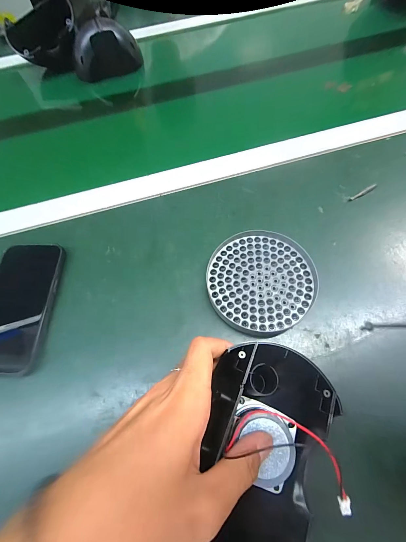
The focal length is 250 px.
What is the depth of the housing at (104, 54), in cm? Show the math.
Edges: (72, 53), (142, 53)
Actual span ≈ 12.9 cm
Apparent span = 142 - 72 = 70 px
Distance from the camera = focal length * actual span / apparent span = 250 * 12.9 / 70 = 46.1 cm
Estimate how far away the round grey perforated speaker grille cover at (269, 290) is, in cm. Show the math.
Edges: (206, 284), (318, 284)
Actual span ≈ 12.4 cm
Apparent span = 318 - 206 = 112 px
Distance from the camera = focal length * actual span / apparent span = 250 * 12.4 / 112 = 27.7 cm
